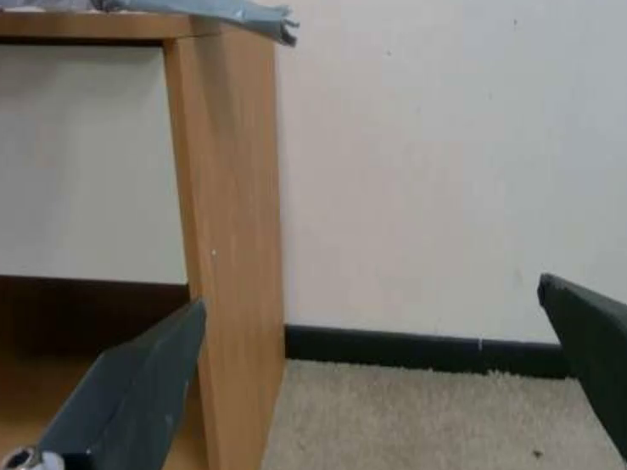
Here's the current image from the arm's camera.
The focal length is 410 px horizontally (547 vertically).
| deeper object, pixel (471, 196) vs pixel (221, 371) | pixel (471, 196) |
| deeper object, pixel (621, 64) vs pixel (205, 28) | pixel (621, 64) |
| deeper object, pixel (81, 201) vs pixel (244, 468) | pixel (244, 468) |
